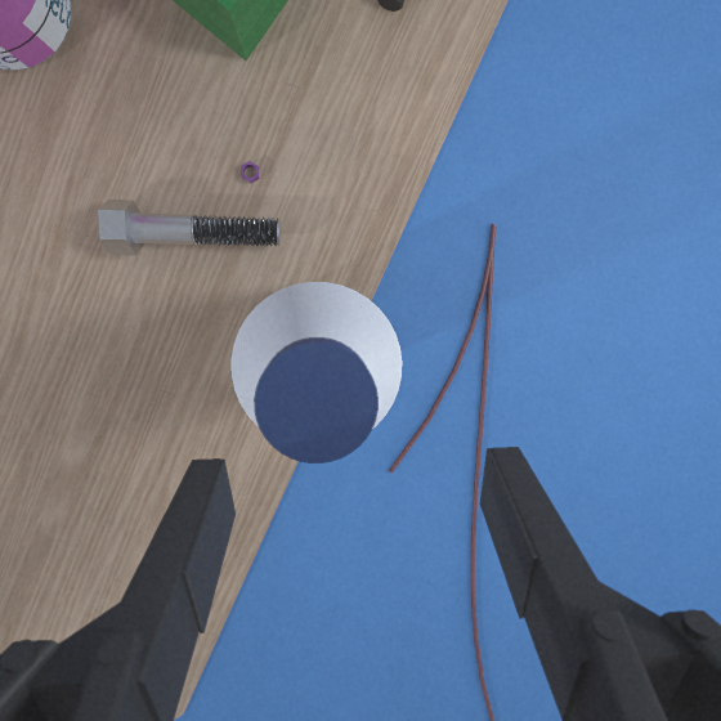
**Let me know whether the point at (101,525) is farther from the camera than 210 mm. True or false?**
true

**Tell me how far into the scene the nut at pixel (250,165) sits, measured from the camera. Roughly is fine.**
about 261 mm

**How far is it from the bolt at pixel (178,229) over to the nut at pixel (250,165)? Roughly is fine.**
about 54 mm

**For the log: distance between the bottle at pixel (316,376) and the point at (319,520)? Roughly is fine.**
about 214 mm

**How far away from the viewer does the bolt at pixel (178,229) sit? Roughly is fine.**
about 247 mm

